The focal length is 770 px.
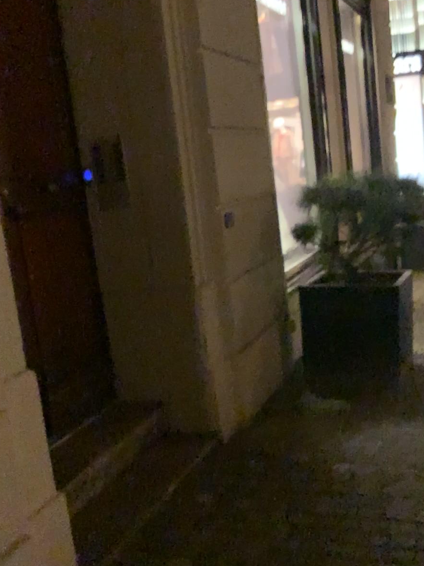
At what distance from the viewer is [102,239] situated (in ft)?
12.6

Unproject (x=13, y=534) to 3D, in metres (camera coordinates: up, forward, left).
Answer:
(-0.69, 2.14, 0.55)

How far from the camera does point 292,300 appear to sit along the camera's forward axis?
4.68m

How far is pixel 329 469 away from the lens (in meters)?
3.27

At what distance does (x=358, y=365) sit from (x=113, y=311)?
1597 millimetres

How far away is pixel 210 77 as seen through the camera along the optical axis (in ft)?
12.9

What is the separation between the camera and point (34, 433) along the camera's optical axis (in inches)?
90.4

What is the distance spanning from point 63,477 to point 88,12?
209 cm

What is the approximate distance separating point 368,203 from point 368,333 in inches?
31.6

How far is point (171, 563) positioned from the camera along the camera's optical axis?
2.58 meters

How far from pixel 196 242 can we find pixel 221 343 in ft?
1.70

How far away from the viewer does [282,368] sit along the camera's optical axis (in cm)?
468

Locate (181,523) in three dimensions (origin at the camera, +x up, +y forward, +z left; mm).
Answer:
(-897, 2874, 112)

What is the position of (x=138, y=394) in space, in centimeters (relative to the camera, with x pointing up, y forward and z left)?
(-55, 385, 36)

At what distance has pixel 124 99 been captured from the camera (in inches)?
143

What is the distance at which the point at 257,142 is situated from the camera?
464 cm
